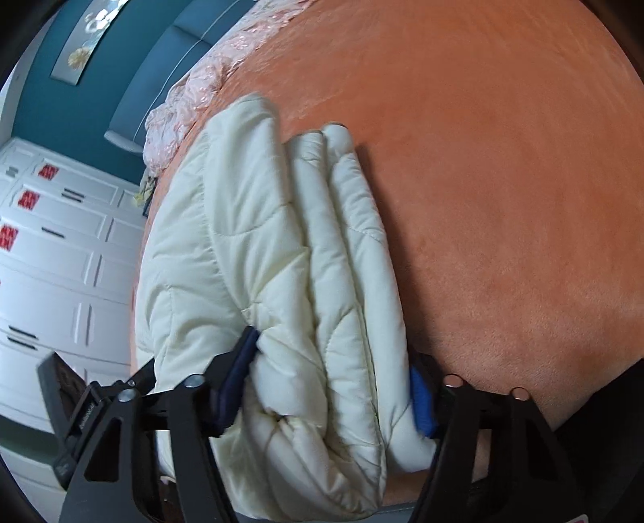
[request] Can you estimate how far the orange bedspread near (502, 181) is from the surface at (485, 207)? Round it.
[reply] 2 cm
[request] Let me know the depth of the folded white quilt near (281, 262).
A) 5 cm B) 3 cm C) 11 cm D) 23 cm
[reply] C) 11 cm
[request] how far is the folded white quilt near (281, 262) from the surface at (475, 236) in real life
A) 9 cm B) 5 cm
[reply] A) 9 cm
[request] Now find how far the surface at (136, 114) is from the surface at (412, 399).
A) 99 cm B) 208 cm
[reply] B) 208 cm
